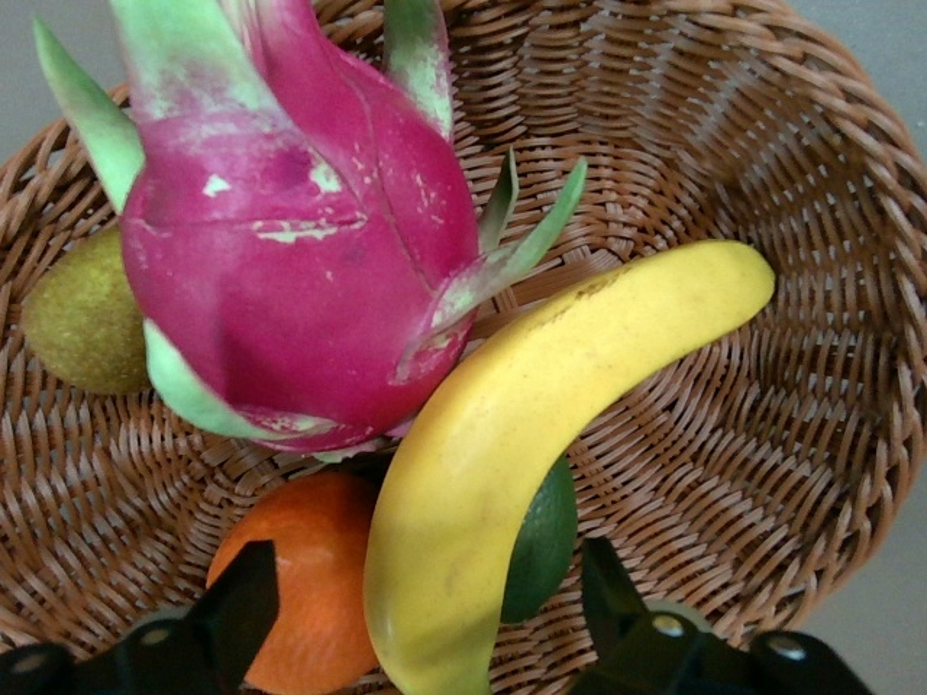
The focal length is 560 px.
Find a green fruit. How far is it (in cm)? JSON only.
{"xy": [81, 317], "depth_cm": 17.3}
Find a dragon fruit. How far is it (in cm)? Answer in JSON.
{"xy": [310, 257], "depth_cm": 11.9}
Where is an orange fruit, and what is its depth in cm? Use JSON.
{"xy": [316, 650], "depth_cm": 17.0}
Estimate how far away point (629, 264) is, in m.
0.171
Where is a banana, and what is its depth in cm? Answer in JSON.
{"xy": [471, 462], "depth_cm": 13.8}
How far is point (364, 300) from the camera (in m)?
0.127
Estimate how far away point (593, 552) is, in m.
0.139
